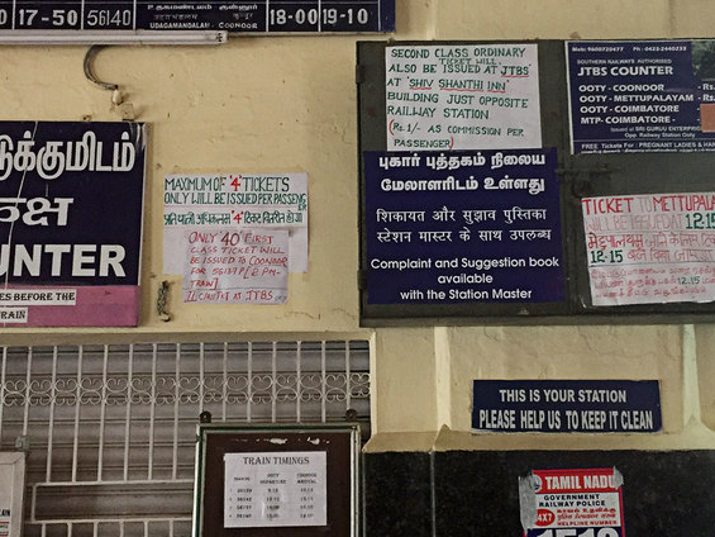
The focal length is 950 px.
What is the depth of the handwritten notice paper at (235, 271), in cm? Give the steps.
Opposite edges: (183, 268), (289, 268)
True size ≈ 39.5 cm
Size in the image = 289 − 183 = 106 px
Depth = focal length × true size / size in the image = 950 × 39.5 / 106 = 354.0 cm
